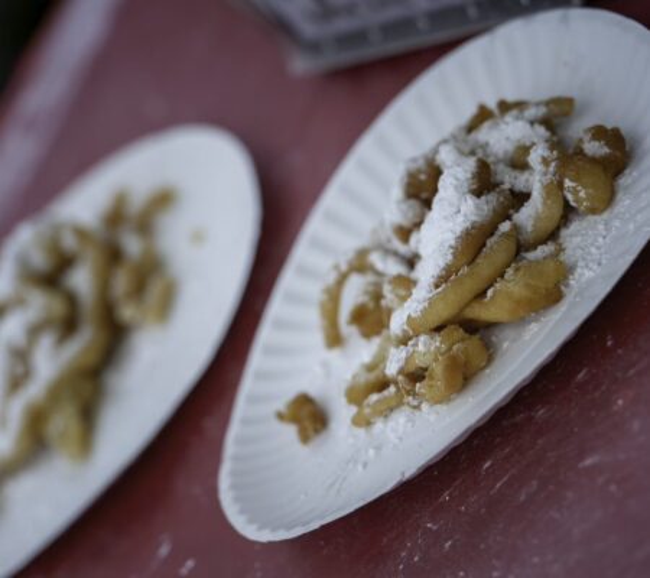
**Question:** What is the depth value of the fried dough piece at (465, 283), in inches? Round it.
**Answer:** It's about 17 in away.

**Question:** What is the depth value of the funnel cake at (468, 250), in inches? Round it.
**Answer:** It's about 18 in away.

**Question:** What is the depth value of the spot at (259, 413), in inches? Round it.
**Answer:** It's about 21 in away.

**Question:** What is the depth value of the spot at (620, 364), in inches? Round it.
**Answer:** It's about 17 in away.

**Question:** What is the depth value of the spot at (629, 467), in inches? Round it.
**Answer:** It's about 16 in away.

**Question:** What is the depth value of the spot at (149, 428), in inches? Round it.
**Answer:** It's about 23 in away.

